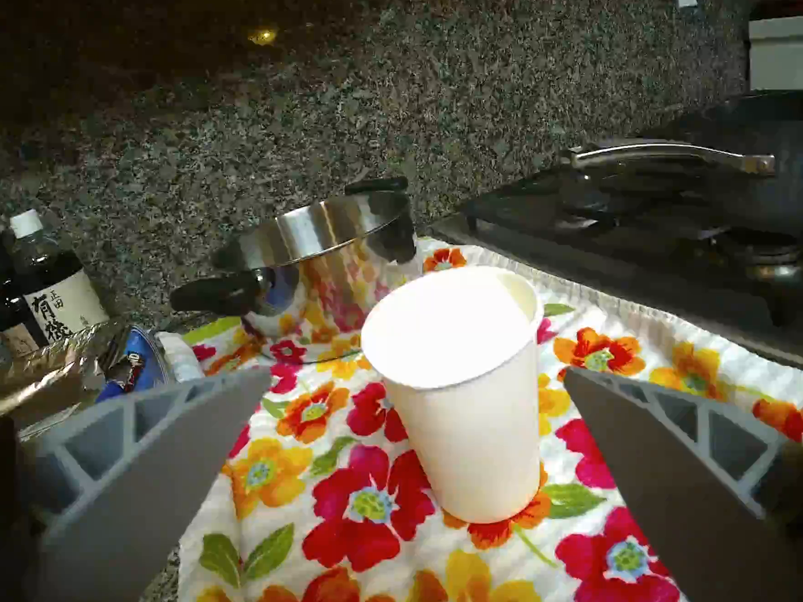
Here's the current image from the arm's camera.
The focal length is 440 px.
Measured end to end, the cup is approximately 5 inches.
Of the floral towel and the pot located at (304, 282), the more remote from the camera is the pot.
